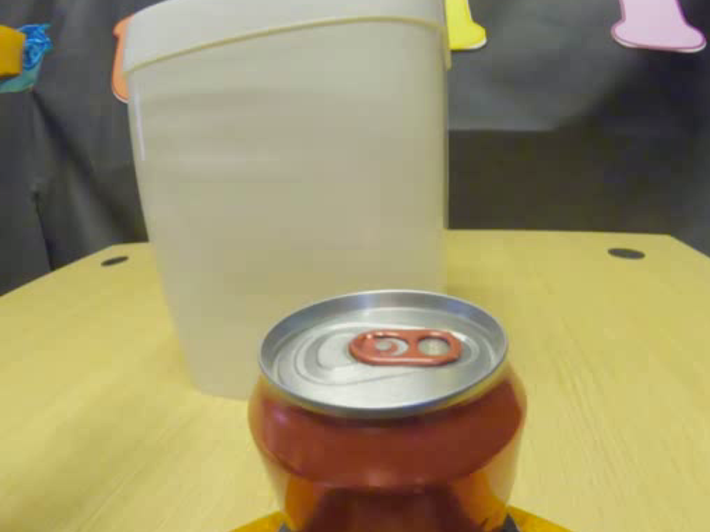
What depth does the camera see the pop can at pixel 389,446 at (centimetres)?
7.8 centimetres
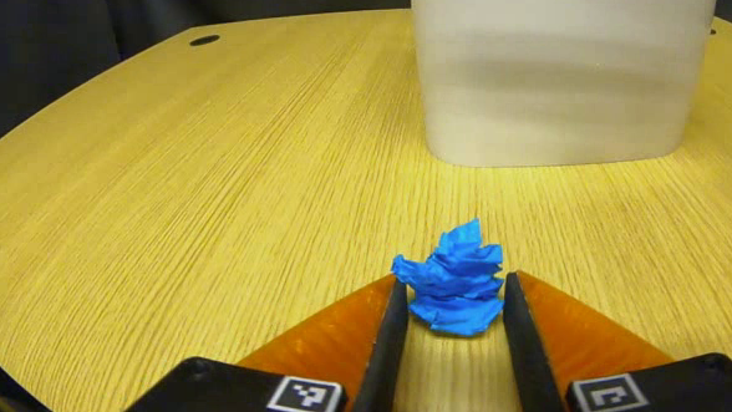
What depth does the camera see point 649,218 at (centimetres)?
16.9 centimetres
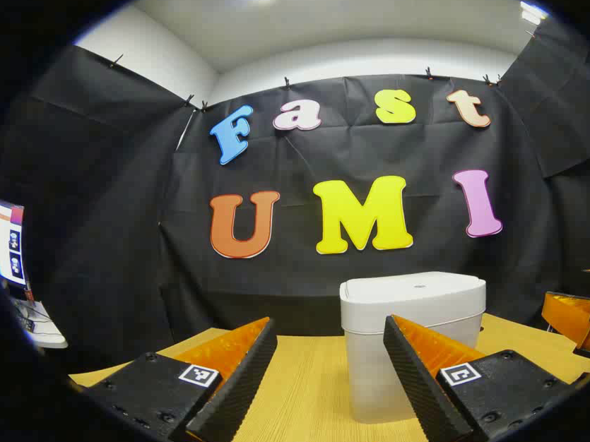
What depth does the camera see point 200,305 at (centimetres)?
79.7 centimetres
